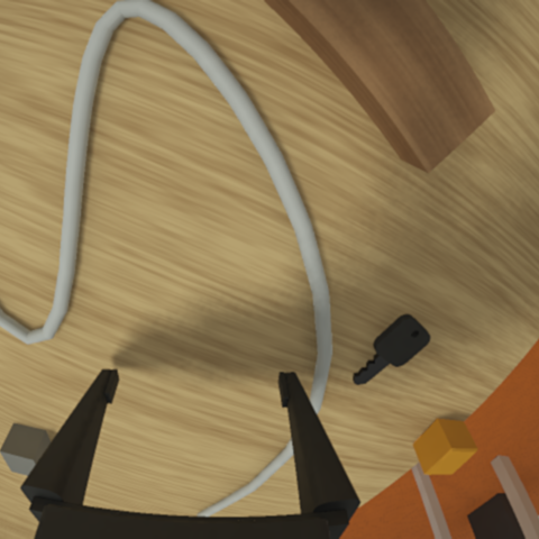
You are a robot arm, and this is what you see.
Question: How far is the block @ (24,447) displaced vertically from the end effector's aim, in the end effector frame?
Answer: Jog 2.4 inches down.

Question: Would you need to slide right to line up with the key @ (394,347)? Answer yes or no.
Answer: yes

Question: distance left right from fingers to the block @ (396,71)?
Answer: It comes to 2.3 inches to the right.

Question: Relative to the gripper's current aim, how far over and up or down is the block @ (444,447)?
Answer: About 5.3 inches to the right and 2.0 inches down.

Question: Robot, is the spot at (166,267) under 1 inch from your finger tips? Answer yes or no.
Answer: no

